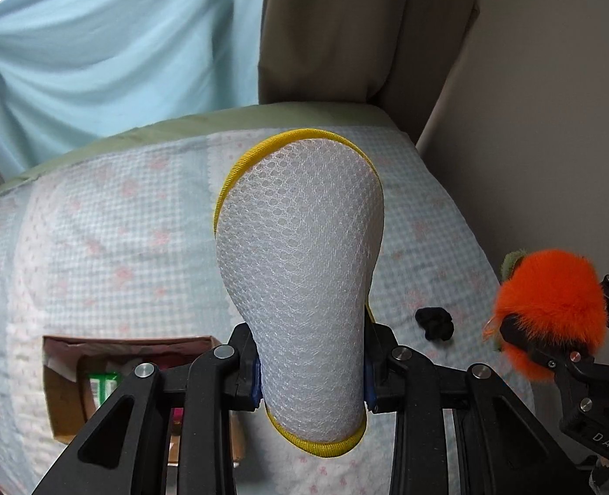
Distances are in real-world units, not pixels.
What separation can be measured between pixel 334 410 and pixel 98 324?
1.659ft

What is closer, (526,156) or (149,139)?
(526,156)

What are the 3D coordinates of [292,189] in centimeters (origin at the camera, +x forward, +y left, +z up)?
(8.1, 0.4, 1.8)

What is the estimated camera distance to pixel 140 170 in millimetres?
529

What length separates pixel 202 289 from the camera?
43.9 centimetres

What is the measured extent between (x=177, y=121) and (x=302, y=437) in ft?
2.563

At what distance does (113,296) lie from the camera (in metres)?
0.404

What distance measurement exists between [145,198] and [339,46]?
602 millimetres

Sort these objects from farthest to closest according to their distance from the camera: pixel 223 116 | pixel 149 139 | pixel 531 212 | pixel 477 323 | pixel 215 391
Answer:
1. pixel 223 116
2. pixel 149 139
3. pixel 531 212
4. pixel 477 323
5. pixel 215 391

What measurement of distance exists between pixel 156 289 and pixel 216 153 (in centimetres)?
33.2

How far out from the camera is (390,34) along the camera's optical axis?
527 millimetres

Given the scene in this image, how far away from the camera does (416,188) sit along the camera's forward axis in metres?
0.584

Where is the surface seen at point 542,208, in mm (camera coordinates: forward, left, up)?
(457, -574, 86)

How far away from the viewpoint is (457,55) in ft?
1.801

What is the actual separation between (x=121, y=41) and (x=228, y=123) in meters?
0.494

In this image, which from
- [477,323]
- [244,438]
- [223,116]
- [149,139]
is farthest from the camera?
[223,116]

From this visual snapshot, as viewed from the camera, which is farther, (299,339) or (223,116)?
(223,116)

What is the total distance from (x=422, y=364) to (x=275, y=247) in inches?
2.23

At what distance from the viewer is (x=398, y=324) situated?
0.440 metres

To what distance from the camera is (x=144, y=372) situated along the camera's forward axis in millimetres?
65

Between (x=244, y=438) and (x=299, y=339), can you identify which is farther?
(x=244, y=438)

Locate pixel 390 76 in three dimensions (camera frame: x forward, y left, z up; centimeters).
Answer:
(66.0, -25.4, 51.0)

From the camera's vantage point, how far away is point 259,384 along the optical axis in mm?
74
